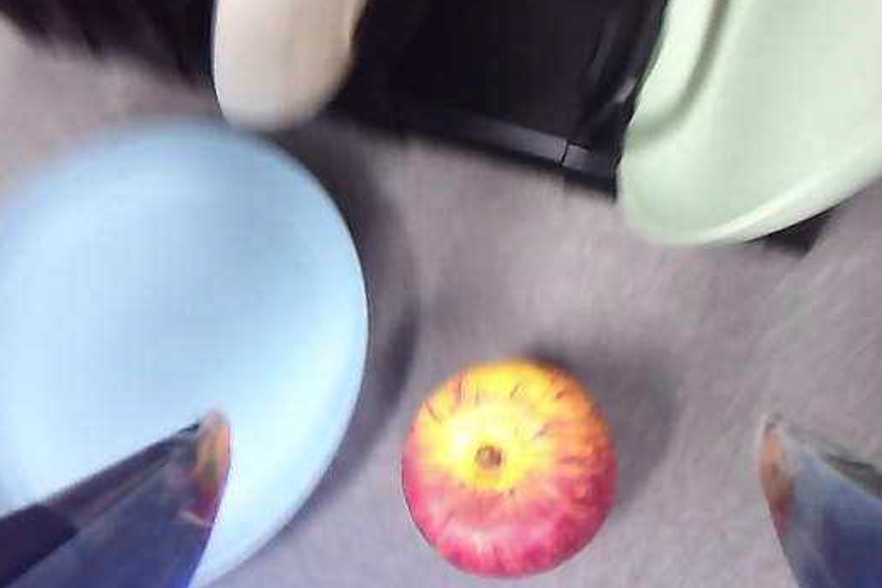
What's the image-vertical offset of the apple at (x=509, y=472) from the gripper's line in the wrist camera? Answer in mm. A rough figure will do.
66mm down.
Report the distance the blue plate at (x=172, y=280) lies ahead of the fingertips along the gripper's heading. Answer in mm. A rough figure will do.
Roughly 208mm.
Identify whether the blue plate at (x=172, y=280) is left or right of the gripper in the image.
Left.
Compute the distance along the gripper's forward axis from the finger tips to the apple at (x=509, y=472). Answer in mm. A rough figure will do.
Roughly 84mm.
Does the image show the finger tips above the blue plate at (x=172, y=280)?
No.
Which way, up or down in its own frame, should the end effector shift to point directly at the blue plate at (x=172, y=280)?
Down.
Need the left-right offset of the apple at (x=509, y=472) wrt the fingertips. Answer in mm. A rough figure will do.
4mm to the right.
